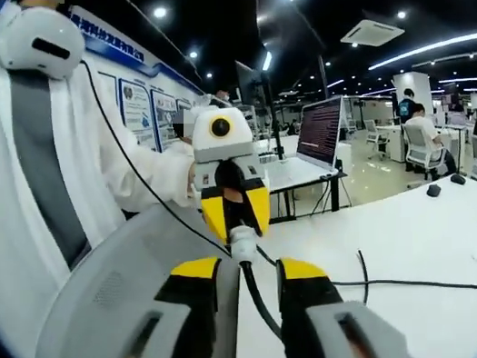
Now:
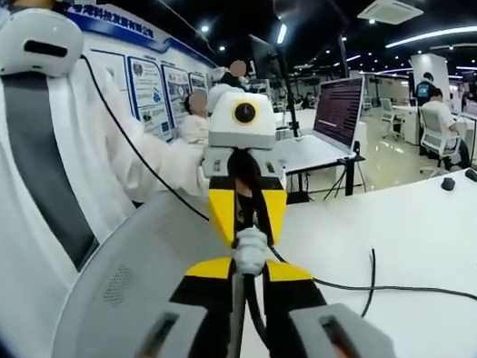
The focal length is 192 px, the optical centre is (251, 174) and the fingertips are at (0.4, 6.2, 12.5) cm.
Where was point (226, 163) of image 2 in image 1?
[214, 175]
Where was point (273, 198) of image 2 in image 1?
[256, 197]
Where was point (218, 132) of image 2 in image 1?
[203, 149]
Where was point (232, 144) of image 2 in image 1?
[217, 158]
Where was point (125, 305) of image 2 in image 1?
[115, 307]
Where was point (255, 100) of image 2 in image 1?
[235, 112]
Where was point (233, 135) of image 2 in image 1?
[217, 149]
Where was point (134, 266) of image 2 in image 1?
[126, 272]
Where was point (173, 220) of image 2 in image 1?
[163, 231]
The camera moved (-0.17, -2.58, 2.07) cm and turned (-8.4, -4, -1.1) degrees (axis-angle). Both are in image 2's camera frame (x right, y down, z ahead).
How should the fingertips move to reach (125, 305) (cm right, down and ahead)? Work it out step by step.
Same point in image 1: (115, 307)
Lens distortion: significant, but it mostly cancels in the depth
Corrected for the turn = (115, 307) rotated by (8.4, 4, 1.1) degrees = (142, 262)
Shift in y = 262 - 305 = -43 px
Pixels from centre = 262 - 174 = 88 px
Depth = (focal length · move down - pixels from centre · move ahead) / shift = (192 · (-2.58) - 88 · 2.07) / (-43) = (-495.36 - 182.16) / (-43) = -677.52 / (-43) = 15.8 cm
Right of the camera ≈ -15.8 cm
Down from the camera ≈ 16.4 cm
From the fingertips = (right, down, depth) - fingertips = (-15.8, 16.4, 15.8) - (0.4, 6.2, 12.5) = (-16.2, 10.2, 3.3) cm
Between the fingers? no
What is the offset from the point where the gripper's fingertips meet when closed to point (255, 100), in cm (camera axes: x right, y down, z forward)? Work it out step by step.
Same point in image 1: (235, 112)
Lens distortion: too large to triangulate
Depth ≈ 20.0 cm
Right of the camera ≈ 0.4 cm
Down from the camera ≈ -8.2 cm
From the fingertips = (right, down, depth) - fingertips = (0.4, -8.2, 20.0) - (0.4, 6.2, 12.5) = (0.0, -14.4, 7.5) cm
Between the fingers? no
